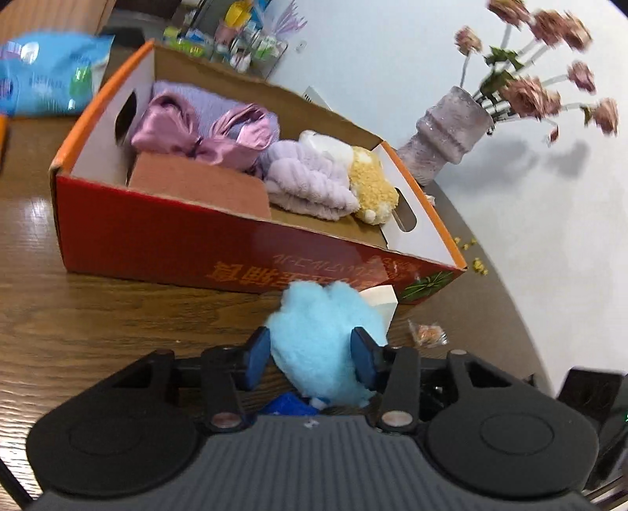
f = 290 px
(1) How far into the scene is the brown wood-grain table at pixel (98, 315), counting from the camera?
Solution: 4.9 in
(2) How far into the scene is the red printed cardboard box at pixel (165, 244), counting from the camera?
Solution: 5.3 in
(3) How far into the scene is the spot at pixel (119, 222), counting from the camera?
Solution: 4.3 in
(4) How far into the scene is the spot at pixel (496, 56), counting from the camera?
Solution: 14.0 in
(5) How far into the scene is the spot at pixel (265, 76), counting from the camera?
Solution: 67.0 in
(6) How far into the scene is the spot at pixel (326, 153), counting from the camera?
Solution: 11.7 in
